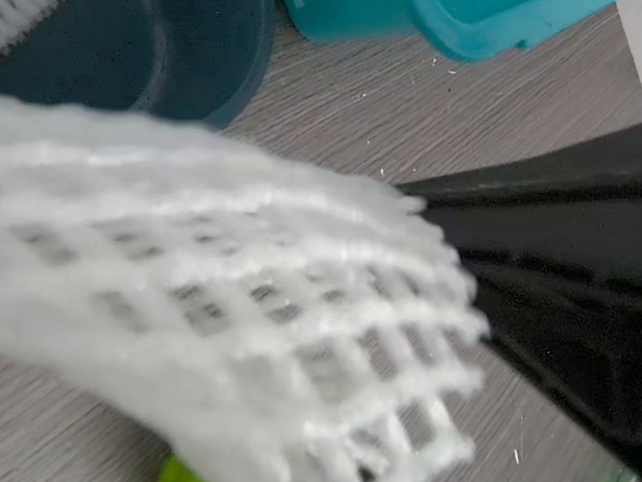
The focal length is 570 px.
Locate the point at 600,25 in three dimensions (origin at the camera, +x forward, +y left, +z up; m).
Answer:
(0.511, -0.260, 0.189)

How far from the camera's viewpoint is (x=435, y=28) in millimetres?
189

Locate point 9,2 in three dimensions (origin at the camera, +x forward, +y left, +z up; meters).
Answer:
(0.172, 0.097, 0.070)

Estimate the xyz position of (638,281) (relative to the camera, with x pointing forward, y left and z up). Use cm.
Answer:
(8.8, -4.9, -0.5)

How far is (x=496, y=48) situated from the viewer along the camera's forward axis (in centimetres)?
21.4

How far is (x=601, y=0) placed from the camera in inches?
10.85

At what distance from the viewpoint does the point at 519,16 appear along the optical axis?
0.226 m

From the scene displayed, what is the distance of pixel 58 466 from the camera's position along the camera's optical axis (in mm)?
206

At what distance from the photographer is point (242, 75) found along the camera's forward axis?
0.187 metres

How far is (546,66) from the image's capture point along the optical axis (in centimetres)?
44.1

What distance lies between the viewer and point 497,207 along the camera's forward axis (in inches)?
4.05

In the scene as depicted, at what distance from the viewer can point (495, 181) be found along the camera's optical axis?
0.105m
